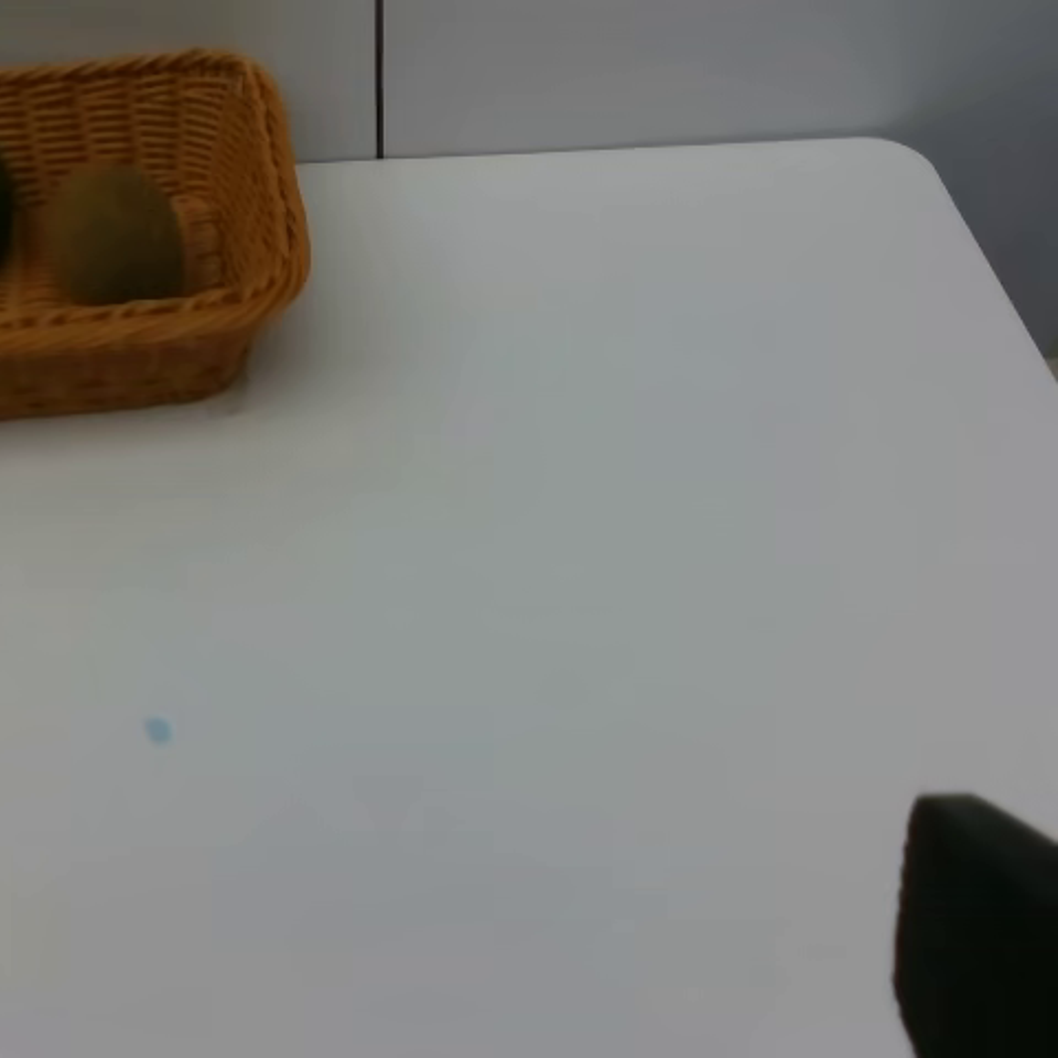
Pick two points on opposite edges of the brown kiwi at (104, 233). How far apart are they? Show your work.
True span ~ 5.7 cm
Opposite edges: (44, 240), (182, 226)
Span in the image = sqrt((182 - 44)**2 + (240 - 226)**2) = 139 px
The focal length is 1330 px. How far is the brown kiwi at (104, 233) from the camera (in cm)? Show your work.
Depth = focal length * true span / span in the image = 1330 * 5.7 / 139 = 54.5 cm
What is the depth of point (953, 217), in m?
0.647
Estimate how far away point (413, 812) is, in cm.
42.7
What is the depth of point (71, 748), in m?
0.446
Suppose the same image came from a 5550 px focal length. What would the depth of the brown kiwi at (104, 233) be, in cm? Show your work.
Depth = focal length * true span / span in the image = 5550 * 5.7 / 139 = 227.6 cm
